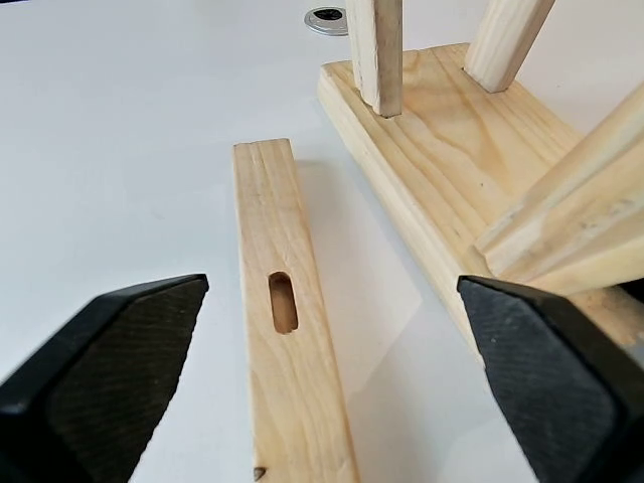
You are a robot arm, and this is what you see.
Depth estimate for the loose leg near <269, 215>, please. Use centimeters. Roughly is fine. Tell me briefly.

Maybe 16cm.

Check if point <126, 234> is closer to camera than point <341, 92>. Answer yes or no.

yes

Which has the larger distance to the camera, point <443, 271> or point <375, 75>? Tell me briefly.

I think point <375, 75>.

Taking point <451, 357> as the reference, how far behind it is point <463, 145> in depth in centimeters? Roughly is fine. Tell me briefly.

It's 5cm farther away.

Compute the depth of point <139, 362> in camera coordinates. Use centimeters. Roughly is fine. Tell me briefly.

Roughly 7cm.

